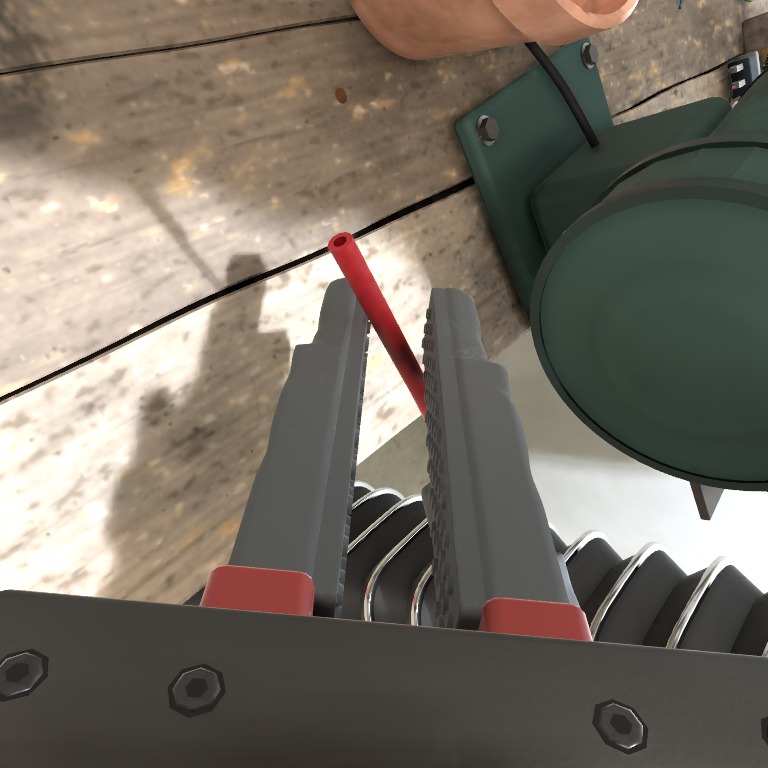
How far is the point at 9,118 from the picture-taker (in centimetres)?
22.9

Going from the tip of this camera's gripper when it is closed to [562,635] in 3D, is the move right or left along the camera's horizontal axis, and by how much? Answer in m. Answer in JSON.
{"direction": "right", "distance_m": 0.017}

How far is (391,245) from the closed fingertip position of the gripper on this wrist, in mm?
200

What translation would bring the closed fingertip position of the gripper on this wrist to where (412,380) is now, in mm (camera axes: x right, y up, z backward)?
(3, -18, 10)

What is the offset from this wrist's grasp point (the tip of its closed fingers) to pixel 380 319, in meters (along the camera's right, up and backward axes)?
(-0.005, -0.004, 0.027)

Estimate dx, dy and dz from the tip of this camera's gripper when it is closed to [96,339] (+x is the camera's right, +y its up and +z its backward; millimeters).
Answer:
(-116, -1, -84)

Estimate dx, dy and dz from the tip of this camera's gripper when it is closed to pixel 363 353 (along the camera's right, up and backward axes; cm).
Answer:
(-0.8, -1.2, 3.7)

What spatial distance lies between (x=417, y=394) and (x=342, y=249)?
0.163ft

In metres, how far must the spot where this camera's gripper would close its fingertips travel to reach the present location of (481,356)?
0.040

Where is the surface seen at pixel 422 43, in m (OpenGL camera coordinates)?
(0.020, 0.179, -0.337)

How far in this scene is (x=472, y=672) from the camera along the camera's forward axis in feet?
0.194

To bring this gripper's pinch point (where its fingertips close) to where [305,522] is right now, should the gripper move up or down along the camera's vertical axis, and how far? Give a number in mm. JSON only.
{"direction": "down", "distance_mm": 37}

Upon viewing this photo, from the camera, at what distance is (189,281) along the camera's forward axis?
277 mm

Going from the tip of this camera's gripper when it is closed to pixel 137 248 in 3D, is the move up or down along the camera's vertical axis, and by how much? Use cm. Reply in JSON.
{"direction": "up", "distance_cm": 3.7}

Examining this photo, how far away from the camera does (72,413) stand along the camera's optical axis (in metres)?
0.245

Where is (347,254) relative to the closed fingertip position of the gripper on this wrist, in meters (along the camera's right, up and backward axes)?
(-0.011, 0.007, 0.041)

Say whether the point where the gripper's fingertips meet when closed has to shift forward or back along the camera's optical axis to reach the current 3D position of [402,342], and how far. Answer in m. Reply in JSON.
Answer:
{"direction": "back", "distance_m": 0.019}

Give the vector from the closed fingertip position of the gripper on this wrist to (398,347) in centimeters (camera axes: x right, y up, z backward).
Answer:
(0.0, -1.0, 1.9)
